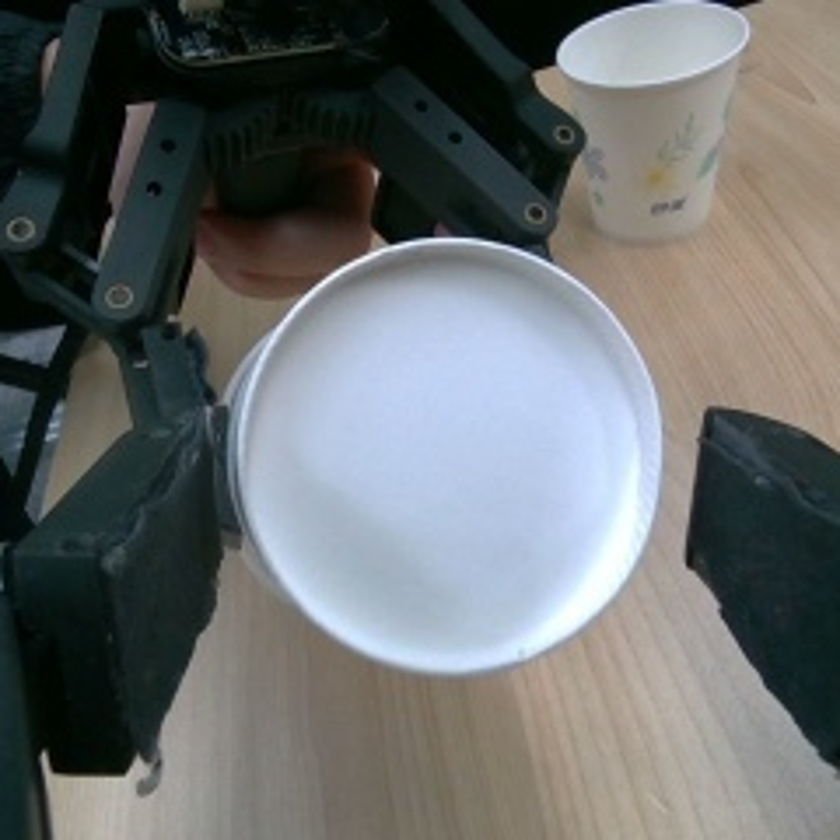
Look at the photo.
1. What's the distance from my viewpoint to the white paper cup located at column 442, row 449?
Around 0.096 m.
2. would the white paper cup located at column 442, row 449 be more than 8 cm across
No.
